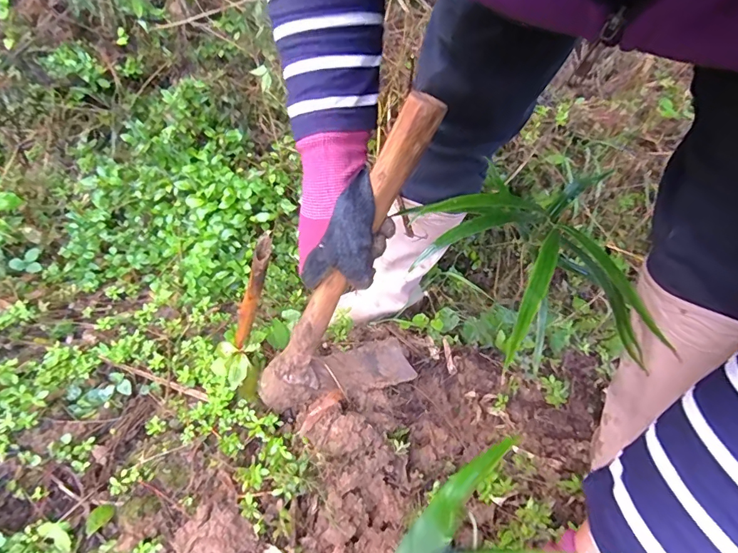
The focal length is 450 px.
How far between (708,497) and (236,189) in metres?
0.83

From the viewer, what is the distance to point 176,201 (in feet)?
2.96

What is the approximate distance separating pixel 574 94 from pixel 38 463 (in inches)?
45.89

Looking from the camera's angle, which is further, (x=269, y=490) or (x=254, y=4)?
(x=254, y=4)

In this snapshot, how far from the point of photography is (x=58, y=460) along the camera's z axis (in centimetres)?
43.8

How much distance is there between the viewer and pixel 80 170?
1.03m

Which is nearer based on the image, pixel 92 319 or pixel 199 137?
pixel 92 319

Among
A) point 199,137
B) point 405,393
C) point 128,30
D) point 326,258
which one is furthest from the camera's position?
point 128,30

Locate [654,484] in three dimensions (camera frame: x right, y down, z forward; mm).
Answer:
(174, 127, 278)

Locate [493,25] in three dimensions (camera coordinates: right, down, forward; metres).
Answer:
(0.143, -0.290, 0.522)

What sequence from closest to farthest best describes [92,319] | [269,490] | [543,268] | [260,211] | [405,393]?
1. [543,268]
2. [269,490]
3. [405,393]
4. [92,319]
5. [260,211]

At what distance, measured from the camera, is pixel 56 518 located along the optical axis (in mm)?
402

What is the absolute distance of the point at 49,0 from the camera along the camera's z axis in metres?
1.24

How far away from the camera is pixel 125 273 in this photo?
2.645ft

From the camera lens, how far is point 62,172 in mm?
1022

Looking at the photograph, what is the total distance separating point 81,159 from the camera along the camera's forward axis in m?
1.02

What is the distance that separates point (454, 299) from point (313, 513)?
541 mm

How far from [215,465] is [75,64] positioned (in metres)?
1.04

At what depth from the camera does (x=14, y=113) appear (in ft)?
3.15

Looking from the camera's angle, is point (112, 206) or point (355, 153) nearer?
point (355, 153)

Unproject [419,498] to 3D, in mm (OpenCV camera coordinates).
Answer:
(50, 226, 456)

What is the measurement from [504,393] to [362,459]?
8.80 inches

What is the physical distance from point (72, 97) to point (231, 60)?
38.4cm
